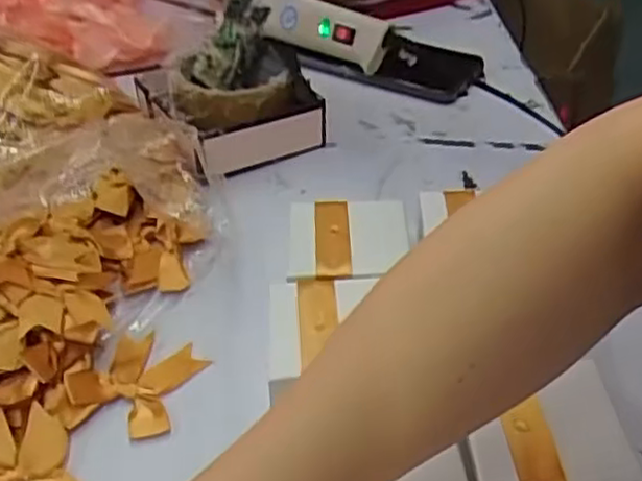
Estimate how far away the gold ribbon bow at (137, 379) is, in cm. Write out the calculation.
Edge pixels: (189, 343), (131, 440)
Actual size ≈ 5.6 cm
Apparent size = √((189 − 131)² + (440 − 343)²) = 113 px
Focal length ≈ 730 px
Distance = focal length × actual size / apparent size = 730 × 5.6 / 113 = 36.2 cm
